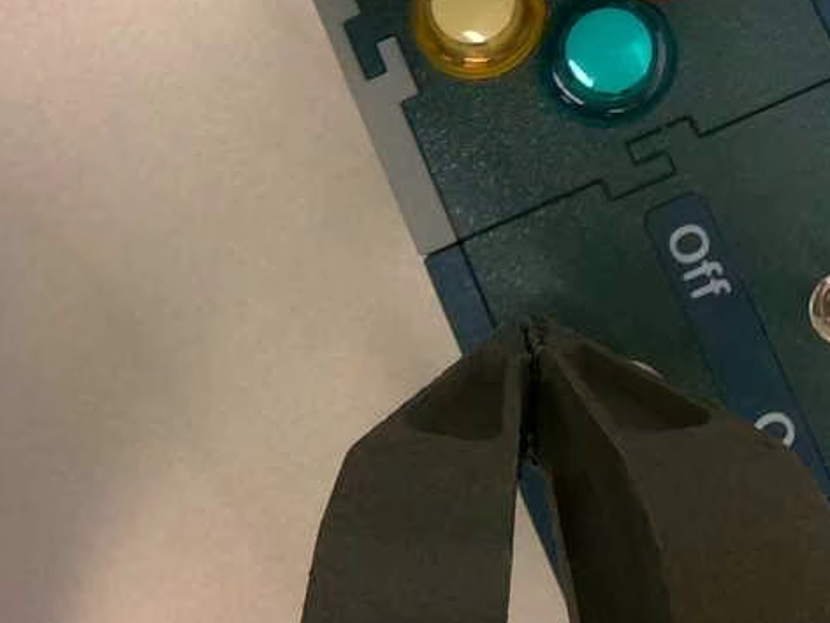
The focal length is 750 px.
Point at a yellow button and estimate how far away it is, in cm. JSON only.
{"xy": [479, 11], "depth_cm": 17.5}
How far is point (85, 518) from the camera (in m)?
0.28
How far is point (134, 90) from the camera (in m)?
0.28
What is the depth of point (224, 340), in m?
0.28
